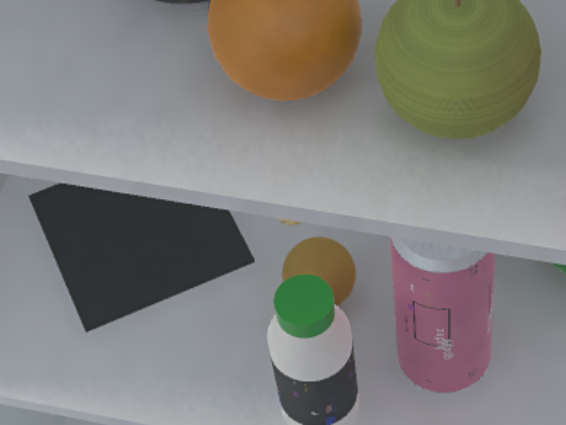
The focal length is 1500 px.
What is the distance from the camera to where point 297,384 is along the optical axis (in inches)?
30.77

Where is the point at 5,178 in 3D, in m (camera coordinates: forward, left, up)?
(0.952, 0.175, 0.021)

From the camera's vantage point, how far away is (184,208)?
92.5 cm

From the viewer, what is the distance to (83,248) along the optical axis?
3.002 feet

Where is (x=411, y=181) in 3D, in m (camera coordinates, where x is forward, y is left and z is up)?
(0.626, -0.054, 0.013)

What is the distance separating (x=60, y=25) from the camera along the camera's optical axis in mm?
695

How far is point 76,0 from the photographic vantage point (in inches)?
27.69

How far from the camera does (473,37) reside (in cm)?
58.9

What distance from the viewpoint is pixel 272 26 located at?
0.611 meters

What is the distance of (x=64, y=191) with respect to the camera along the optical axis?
0.941 metres

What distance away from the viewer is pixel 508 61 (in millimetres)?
592
